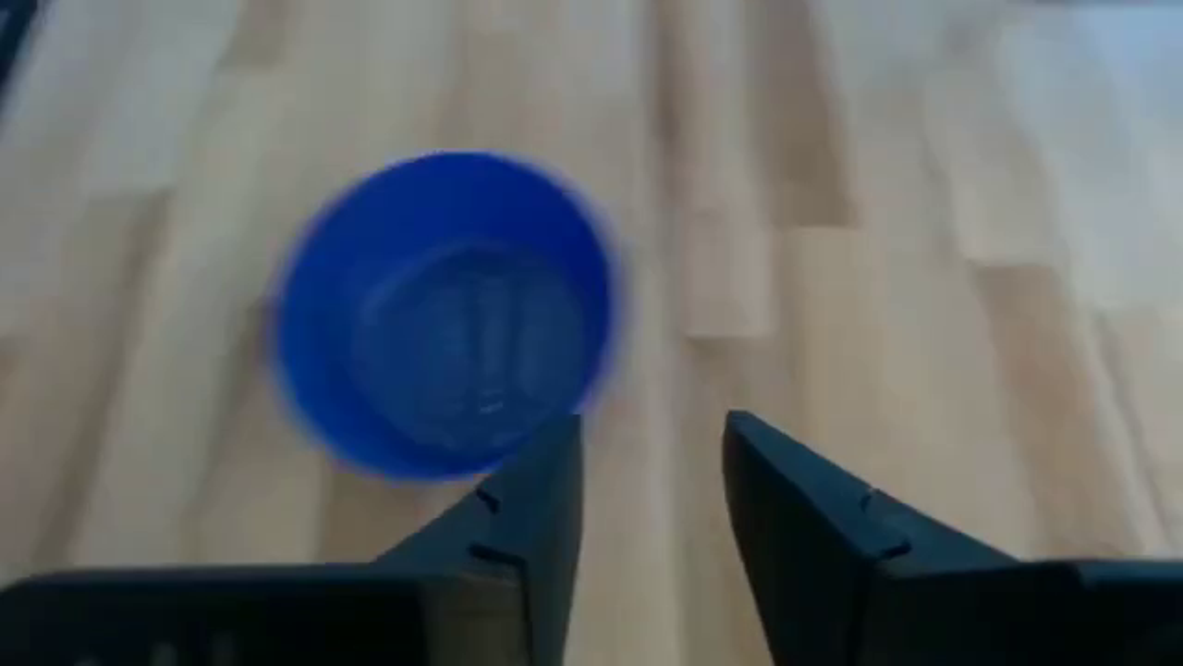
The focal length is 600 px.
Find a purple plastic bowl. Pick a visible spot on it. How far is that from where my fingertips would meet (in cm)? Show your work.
Where the fingertips would meet: at (660, 439), depth ≈ 10.9 cm
Purple plastic bowl: at (446, 313), depth ≈ 24.2 cm
Ahead = object depth - fingertip depth = 24.2 - 10.9 = 13.3 cm
Right of the fingertips ≈ -7.3 cm
Down from the fingertips ≈ -2.8 cm
Total distance = √(ahead² + right² + down²) = √(13.3² + (-7.3)² + (-2.8)²) = 15.4 cm
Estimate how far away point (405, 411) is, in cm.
22.8
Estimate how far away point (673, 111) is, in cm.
27.5
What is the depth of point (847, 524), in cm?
6.6
